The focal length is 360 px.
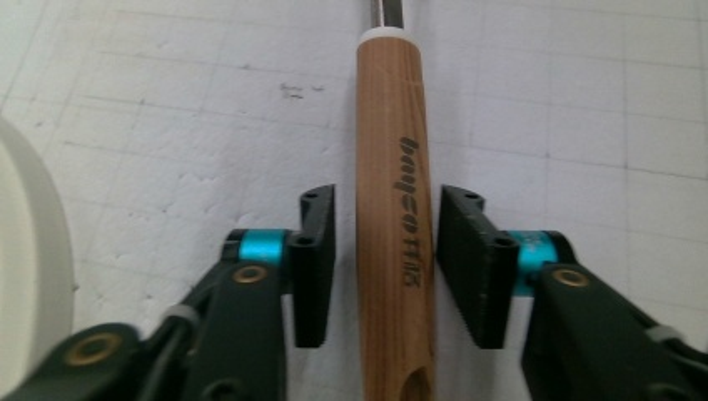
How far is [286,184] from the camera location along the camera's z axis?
0.120 metres

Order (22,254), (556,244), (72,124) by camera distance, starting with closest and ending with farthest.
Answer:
(556,244) → (22,254) → (72,124)

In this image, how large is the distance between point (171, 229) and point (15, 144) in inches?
2.62

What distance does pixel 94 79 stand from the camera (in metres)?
0.139

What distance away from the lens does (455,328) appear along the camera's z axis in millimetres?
104

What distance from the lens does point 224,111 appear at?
5.12 inches

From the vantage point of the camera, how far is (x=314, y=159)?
0.401 ft

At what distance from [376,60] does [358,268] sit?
0.055 m

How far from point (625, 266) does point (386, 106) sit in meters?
0.084

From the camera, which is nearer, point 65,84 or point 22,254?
point 22,254

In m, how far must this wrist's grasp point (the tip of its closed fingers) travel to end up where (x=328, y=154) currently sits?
0.031

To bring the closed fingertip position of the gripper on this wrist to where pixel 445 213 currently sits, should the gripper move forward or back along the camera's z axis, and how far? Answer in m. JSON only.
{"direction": "back", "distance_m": 0.022}

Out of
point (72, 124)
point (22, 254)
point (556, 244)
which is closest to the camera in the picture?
point (556, 244)

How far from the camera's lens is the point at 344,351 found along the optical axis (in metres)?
0.105

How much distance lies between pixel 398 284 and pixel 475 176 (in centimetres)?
5.4

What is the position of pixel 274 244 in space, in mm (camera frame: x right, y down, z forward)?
(-17, 9, 76)

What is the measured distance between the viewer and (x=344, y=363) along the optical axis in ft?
0.342

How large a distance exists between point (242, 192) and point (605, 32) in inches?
5.43

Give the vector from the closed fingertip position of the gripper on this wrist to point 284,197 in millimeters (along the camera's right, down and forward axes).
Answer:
(-32, -8, 6)

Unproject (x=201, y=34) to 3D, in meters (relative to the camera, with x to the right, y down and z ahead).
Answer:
(-0.060, -0.065, 0.140)

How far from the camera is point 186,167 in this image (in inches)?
4.92

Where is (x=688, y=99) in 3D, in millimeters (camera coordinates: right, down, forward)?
(109, -33, 118)

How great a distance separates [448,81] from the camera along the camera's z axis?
126mm

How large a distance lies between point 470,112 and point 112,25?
144 mm

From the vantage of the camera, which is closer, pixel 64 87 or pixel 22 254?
pixel 22 254

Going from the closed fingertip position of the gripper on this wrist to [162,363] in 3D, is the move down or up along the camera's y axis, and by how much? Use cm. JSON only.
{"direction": "down", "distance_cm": 1.8}
